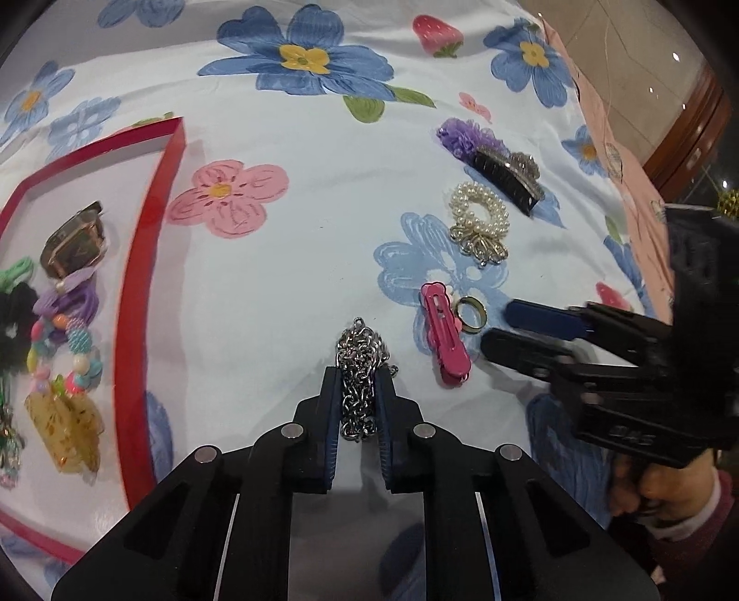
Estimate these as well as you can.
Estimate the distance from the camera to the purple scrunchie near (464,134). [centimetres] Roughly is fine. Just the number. 26
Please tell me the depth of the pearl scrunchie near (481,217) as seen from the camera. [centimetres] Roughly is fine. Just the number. 21
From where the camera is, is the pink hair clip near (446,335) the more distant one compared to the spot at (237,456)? Yes
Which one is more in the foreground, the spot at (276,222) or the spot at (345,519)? spot at (345,519)
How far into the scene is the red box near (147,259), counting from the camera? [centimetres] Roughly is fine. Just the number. 12
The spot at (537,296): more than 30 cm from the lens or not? No
